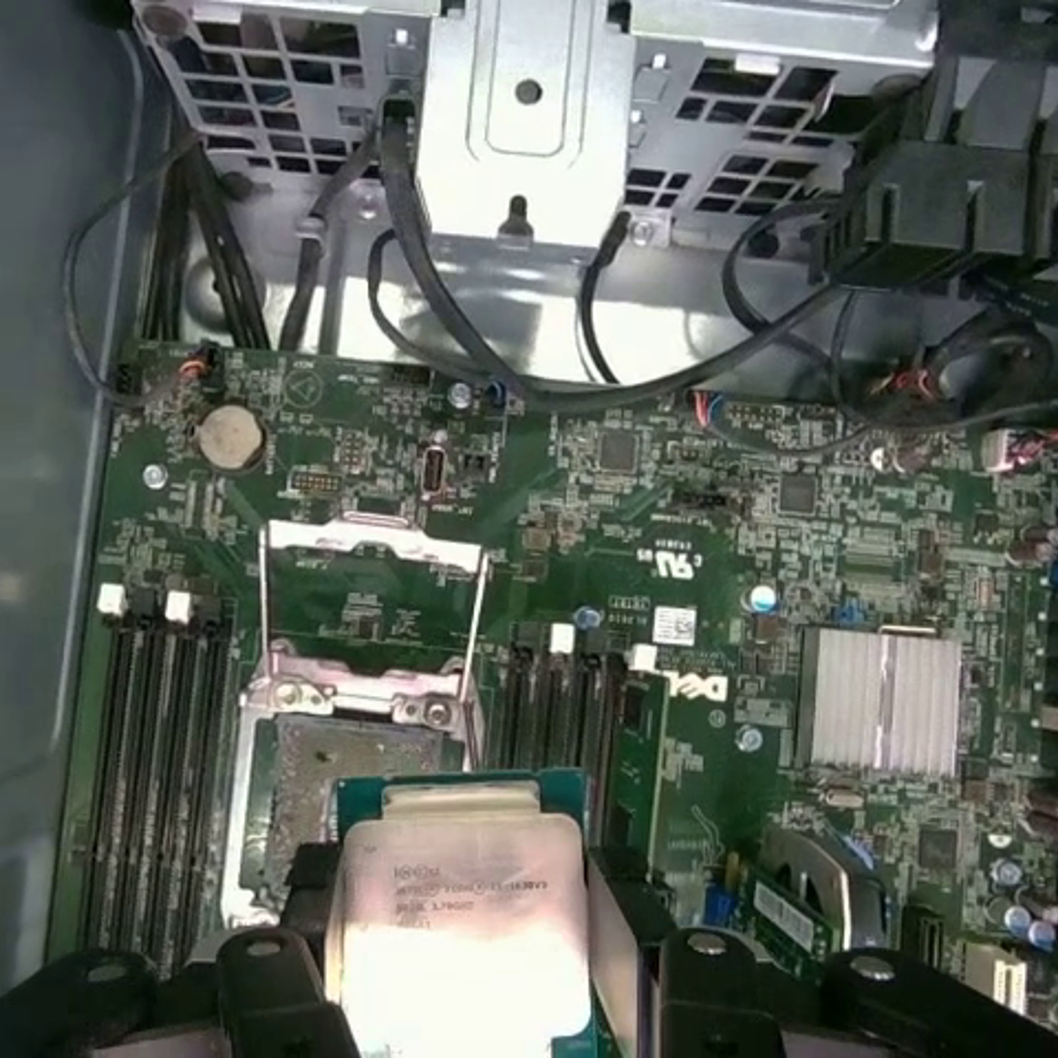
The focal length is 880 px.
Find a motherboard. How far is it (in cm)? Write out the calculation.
Pixel: (369, 567)
Edges: (83, 652), (1040, 731)
Span in the image = sqrt((1040 - 83)^2 + (731 - 652)^2) = 960 px
Physical span: about 30.0 cm
Depth = focal length * physical span / span in the image = 880 * 30.0 / 960 = 27.5 cm
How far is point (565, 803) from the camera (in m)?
0.164
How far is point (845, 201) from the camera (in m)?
0.223
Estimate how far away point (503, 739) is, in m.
0.268
